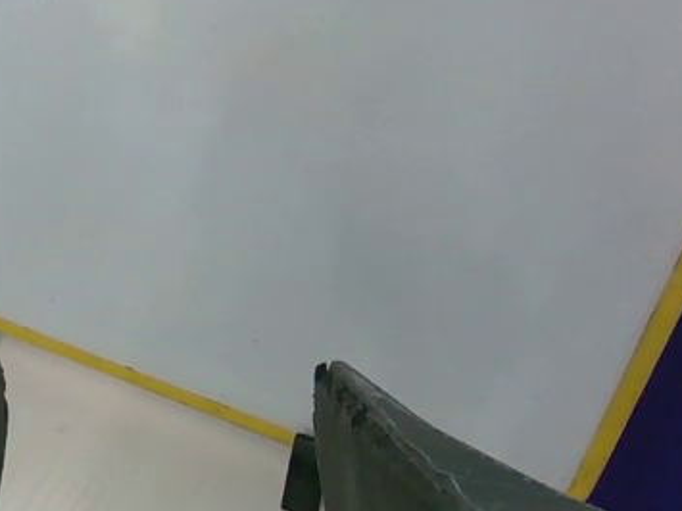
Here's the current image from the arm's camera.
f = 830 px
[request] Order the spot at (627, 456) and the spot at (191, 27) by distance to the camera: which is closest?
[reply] spot at (191, 27)
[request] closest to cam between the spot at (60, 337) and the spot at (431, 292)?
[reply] spot at (431, 292)
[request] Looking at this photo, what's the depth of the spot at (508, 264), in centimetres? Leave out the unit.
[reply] 24.0
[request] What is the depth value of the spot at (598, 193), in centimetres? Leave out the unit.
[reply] 22.7
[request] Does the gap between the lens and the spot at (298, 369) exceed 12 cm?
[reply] yes
